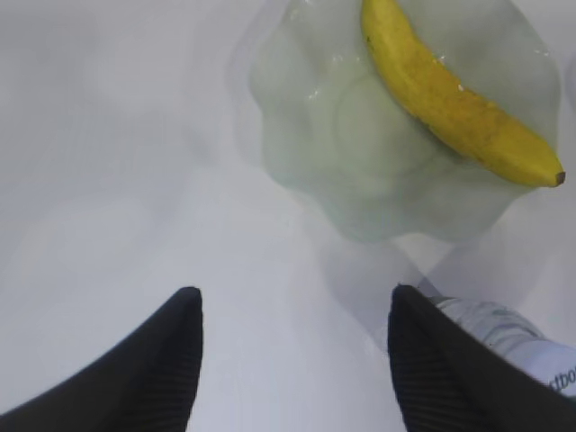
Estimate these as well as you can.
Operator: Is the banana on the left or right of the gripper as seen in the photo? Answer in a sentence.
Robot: To grasp the banana, the jaws have to slide right.
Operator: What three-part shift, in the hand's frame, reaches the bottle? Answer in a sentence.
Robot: From the current fingertip position, the bottle is reached by moving 93 mm to the right, 42 mm down and 41 mm forward.
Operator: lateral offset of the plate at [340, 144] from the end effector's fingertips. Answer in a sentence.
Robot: The sideways correction needed to align the end effector with the plate is 39 mm to the right.
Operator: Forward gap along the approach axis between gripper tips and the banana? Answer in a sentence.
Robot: Along the tool axis, the banana sits beyond the tool tip by 216 mm.
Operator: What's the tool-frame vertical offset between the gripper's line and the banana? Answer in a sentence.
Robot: Viewed through the wrist-mounted camera, the banana is displaced vertically from the gripper's boresight by 12 mm up.
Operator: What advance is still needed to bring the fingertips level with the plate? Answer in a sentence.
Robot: Looking down the gripper's axis, the fingertips are behind the plate by 249 mm.
